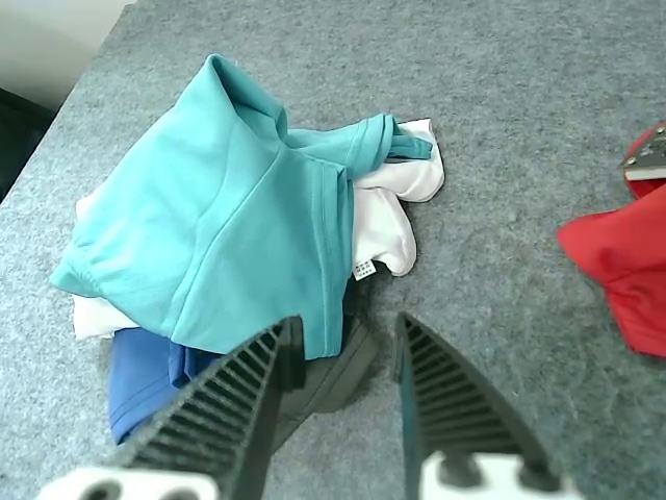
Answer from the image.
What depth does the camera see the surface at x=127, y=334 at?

278 mm or so.

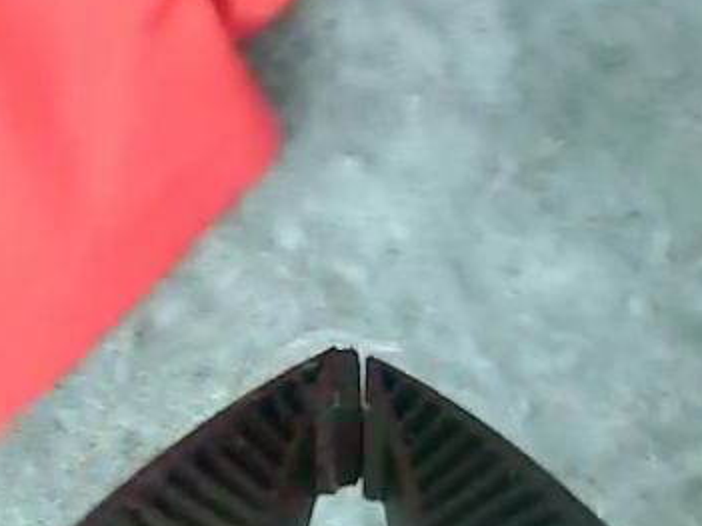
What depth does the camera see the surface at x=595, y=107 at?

162 mm or so.

